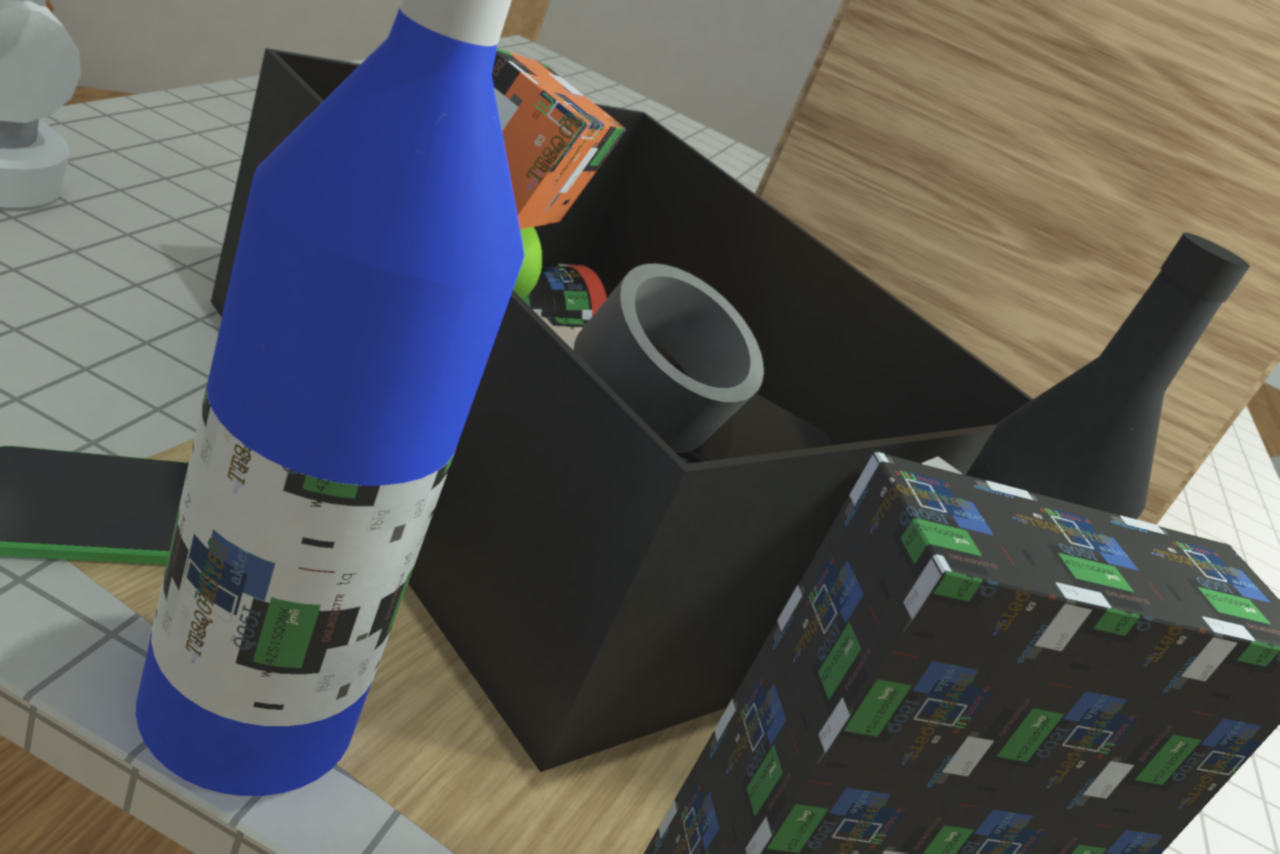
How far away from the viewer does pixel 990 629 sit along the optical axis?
345 mm

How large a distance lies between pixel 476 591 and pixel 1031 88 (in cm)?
59.5

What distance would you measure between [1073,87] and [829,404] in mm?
329

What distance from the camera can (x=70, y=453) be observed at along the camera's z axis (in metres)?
0.552

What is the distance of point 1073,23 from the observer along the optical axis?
83.2cm

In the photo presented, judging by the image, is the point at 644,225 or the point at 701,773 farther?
the point at 644,225

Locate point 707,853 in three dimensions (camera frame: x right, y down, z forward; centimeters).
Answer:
(2.5, 16.0, 42.5)

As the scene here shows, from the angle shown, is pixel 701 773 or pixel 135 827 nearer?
pixel 701 773

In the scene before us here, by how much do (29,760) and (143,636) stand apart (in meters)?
0.902

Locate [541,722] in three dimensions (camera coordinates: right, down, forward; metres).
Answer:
(-0.044, 0.131, 0.503)

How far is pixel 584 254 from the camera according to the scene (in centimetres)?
90.5

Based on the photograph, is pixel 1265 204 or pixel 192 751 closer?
pixel 192 751

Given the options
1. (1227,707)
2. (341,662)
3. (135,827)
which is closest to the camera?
(1227,707)

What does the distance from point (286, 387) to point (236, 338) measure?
25 mm

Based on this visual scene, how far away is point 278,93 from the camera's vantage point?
2.115 ft

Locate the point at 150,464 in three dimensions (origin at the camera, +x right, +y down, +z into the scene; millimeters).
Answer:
(-245, 19, 567)

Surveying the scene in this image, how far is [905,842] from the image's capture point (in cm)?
39.8

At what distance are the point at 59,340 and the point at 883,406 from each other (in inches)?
19.15

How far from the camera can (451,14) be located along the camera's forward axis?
0.322 m

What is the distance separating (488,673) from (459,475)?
0.094 meters

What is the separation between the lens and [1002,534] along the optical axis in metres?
0.363

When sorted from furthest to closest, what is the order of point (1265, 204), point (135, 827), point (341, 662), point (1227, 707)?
1. point (135, 827)
2. point (1265, 204)
3. point (341, 662)
4. point (1227, 707)

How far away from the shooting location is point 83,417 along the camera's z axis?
23.28 inches
